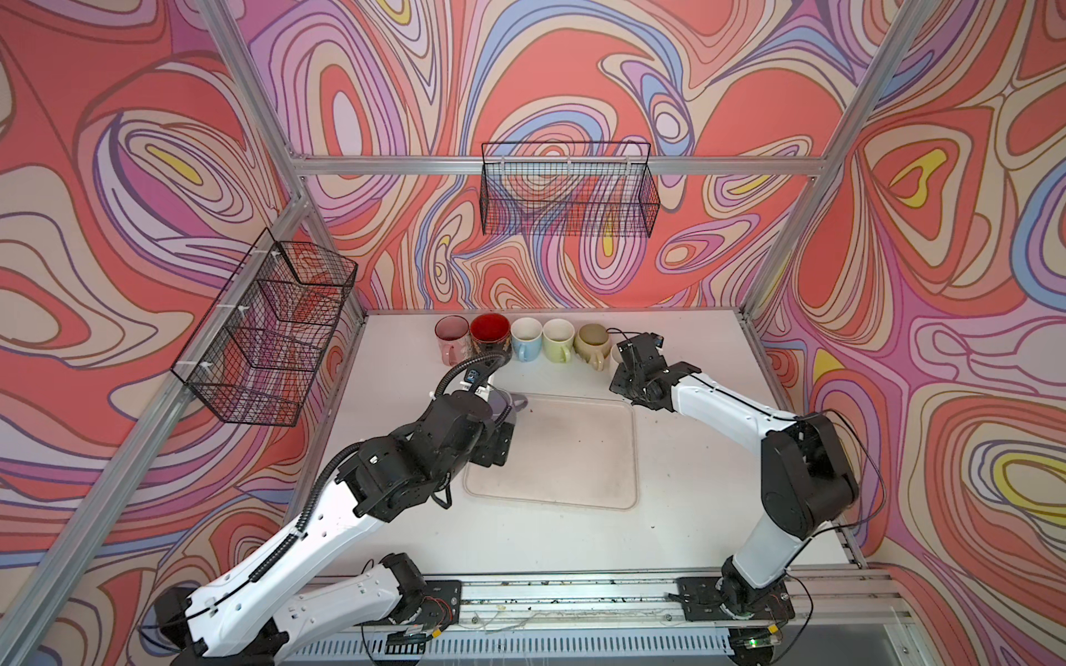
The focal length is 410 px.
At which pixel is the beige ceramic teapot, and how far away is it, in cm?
(593, 345), 103.2 cm
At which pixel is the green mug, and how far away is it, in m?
(556, 334), 1.070 m
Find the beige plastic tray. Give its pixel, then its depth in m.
(580, 451), 0.953 m
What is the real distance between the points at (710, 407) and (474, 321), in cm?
64.1
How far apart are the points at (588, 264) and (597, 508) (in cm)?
65.0
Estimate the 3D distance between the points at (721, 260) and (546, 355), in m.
0.56
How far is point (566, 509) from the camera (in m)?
0.86
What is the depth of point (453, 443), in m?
0.49
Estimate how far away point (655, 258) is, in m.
1.14
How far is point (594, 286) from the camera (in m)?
1.22
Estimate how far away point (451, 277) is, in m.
1.18
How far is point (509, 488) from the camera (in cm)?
89.9
